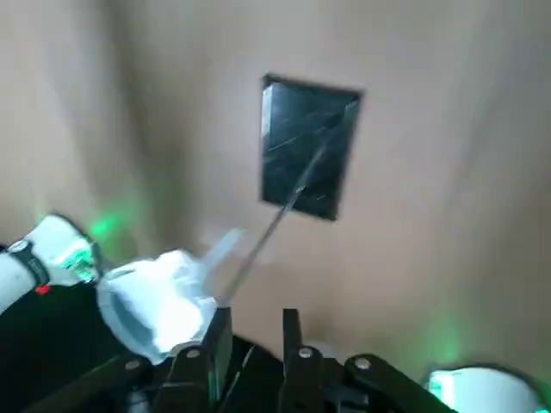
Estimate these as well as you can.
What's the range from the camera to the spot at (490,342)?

I'd say 56.1 centimeters.

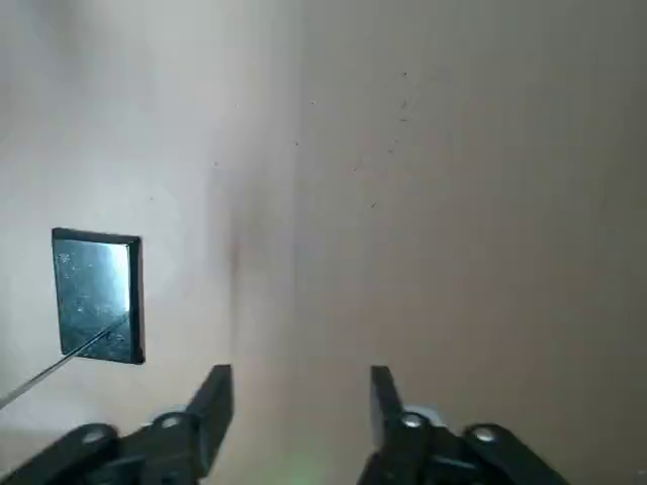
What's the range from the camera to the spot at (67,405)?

I'd say 65.7 centimeters.

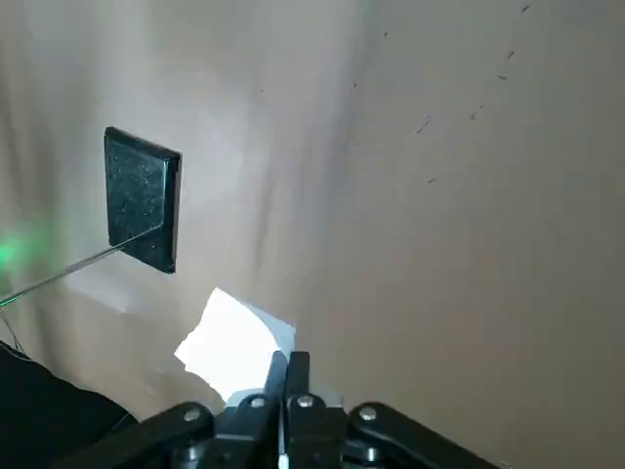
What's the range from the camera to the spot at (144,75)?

I'd say 50.8 centimeters.

